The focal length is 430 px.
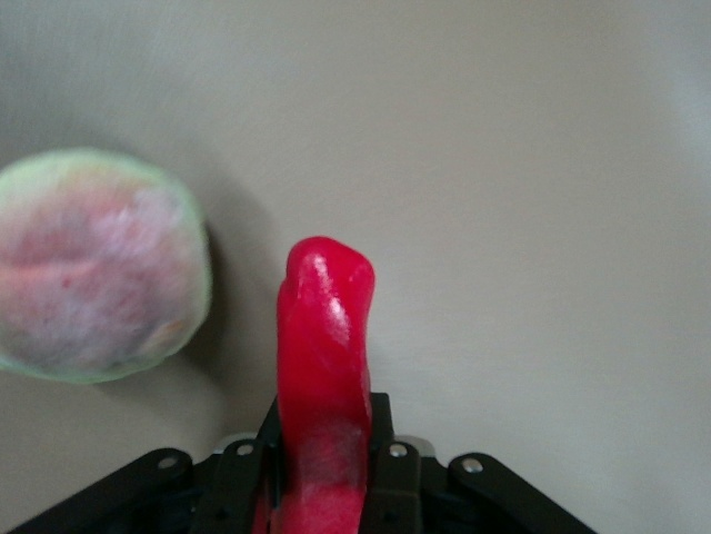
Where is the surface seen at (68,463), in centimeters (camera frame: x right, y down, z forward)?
(-11.9, 7.8, 17.4)

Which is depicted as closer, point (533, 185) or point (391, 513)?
point (391, 513)

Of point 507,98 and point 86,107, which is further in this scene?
point 507,98

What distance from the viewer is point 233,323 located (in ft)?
0.61

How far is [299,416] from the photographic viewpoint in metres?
0.12

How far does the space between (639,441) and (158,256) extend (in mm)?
283

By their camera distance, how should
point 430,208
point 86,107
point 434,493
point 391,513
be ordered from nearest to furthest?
1. point 391,513
2. point 434,493
3. point 86,107
4. point 430,208

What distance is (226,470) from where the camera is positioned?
0.11 m

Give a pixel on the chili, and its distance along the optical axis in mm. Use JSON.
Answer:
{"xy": [324, 368], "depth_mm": 121}

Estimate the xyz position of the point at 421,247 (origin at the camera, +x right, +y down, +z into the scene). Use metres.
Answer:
(0.030, -0.012, 0.207)

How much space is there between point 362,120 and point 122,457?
0.585 ft

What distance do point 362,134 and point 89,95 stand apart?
110mm

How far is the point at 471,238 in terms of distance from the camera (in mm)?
214

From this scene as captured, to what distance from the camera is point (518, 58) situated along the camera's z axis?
21.2 cm

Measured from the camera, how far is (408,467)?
0.11m

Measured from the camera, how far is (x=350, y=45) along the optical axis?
190 mm

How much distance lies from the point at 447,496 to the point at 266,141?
14.9 cm

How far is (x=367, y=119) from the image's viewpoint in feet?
0.64
